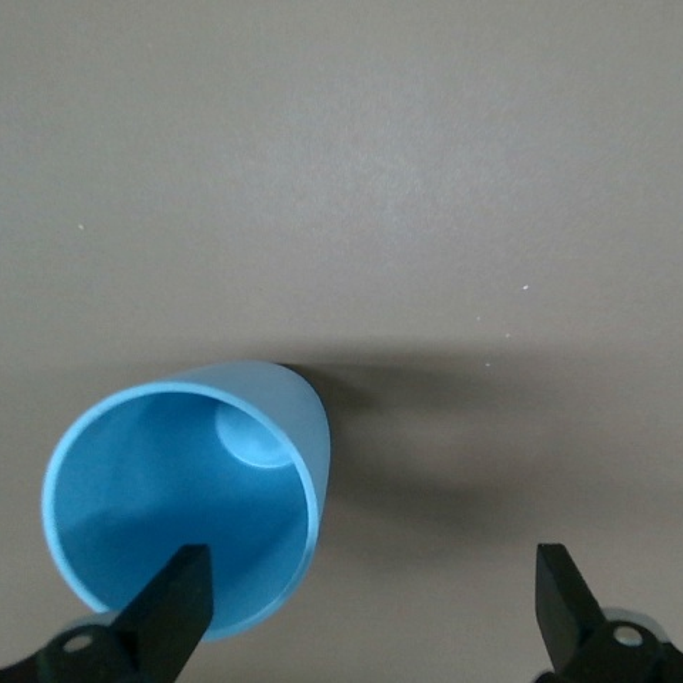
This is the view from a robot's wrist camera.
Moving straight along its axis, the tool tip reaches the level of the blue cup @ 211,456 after 8 cm.
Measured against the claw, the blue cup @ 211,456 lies left.
